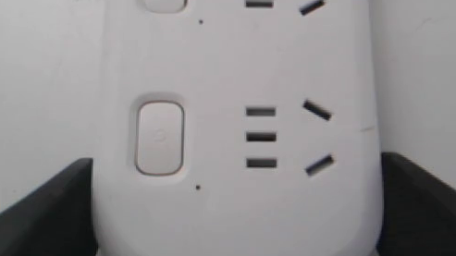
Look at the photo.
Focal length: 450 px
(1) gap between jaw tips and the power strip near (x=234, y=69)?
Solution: 37 millimeters
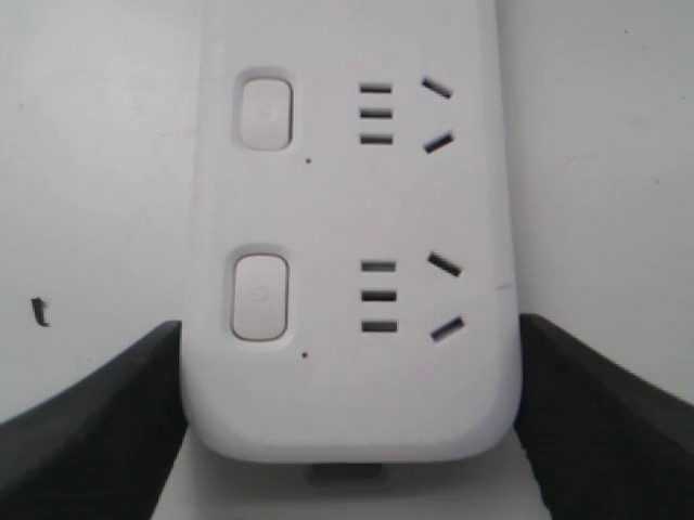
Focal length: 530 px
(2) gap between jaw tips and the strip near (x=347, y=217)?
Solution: 37 millimeters
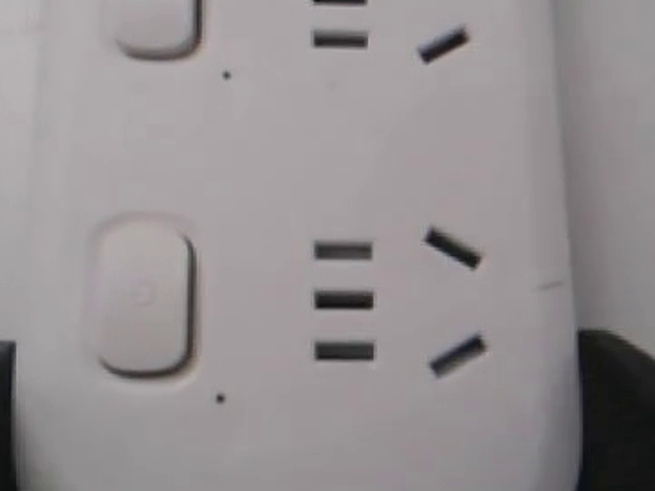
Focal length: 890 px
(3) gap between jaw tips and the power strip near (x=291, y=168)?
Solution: 38 millimeters
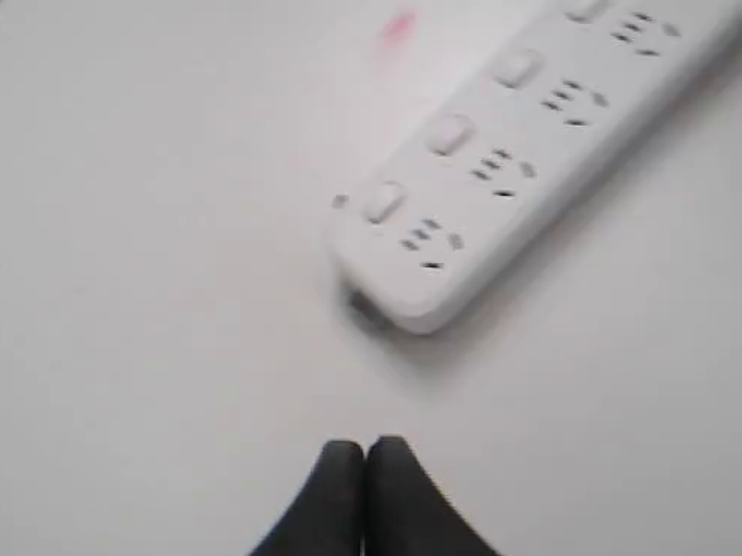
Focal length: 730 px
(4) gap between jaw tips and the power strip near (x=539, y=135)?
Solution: 228 millimeters
